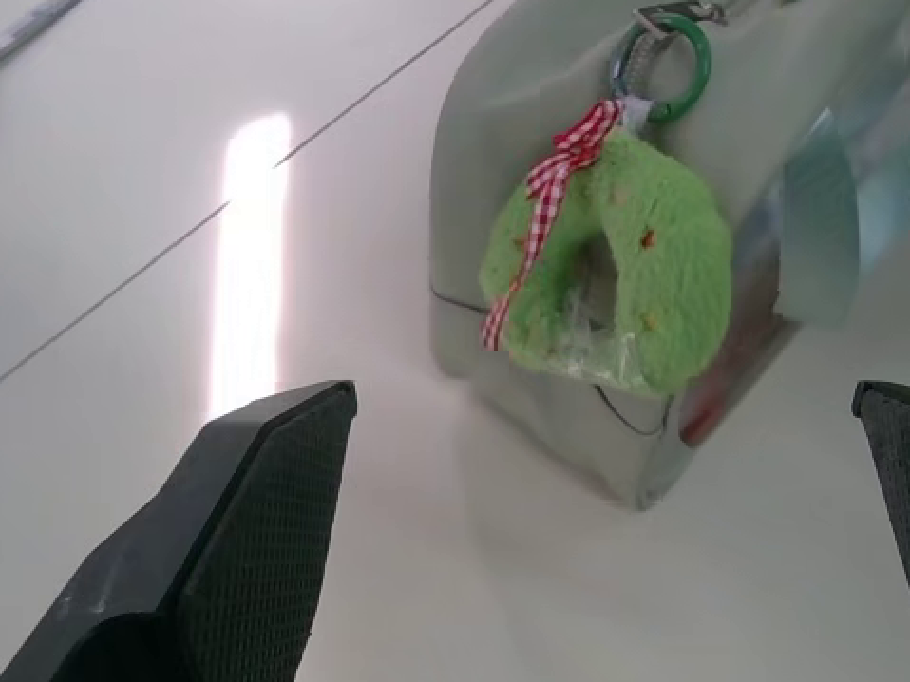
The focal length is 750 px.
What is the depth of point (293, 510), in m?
0.080
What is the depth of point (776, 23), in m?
0.164
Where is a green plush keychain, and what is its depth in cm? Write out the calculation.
Pixel: (608, 185)
Endpoints: (510, 201), (717, 207)
Size in pixels = √((717 − 510)² + (207 − 201)²) = 207 px
Actual size ≈ 4.6 cm
Distance from the camera = focal length × actual size ÷ size in pixels = 750 × 4.6 ÷ 207 = 16.7 cm
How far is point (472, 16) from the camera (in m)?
0.435
